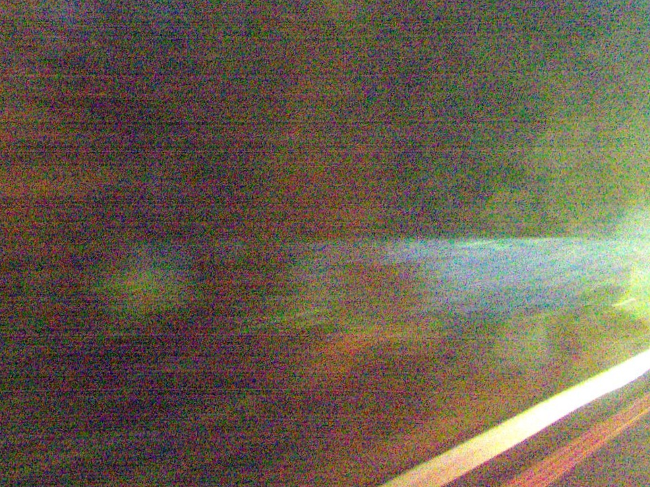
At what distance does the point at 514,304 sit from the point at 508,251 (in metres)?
7.82

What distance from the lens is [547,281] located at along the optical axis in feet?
42.5

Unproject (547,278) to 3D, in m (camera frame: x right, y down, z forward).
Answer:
(3.99, 0.57, 13.49)

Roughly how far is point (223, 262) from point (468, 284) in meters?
8.37

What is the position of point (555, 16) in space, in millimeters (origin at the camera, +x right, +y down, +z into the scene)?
(8480, -8283, 26679)

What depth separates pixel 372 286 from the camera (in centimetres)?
1258

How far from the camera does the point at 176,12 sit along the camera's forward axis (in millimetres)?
3137

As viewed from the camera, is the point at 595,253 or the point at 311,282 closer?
the point at 311,282

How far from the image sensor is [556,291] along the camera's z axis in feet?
38.1

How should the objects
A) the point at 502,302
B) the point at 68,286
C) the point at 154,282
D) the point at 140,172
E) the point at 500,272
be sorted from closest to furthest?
the point at 140,172, the point at 154,282, the point at 68,286, the point at 502,302, the point at 500,272

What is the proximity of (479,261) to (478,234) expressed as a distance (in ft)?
29.6

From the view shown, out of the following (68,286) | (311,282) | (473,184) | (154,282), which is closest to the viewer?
(311,282)

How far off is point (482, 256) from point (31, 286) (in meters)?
12.1

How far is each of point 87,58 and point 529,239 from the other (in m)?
17.9

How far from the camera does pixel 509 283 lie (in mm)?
13111

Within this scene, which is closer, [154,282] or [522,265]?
[154,282]

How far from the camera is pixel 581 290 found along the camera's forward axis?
1148 centimetres

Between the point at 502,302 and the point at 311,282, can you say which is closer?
the point at 311,282

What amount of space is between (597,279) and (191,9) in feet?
37.2

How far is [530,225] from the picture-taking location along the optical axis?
27393 millimetres

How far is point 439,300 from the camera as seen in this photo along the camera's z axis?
11.3 metres

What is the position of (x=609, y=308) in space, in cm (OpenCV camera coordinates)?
(321, 69, 868)

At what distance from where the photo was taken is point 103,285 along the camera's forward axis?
28.4 ft
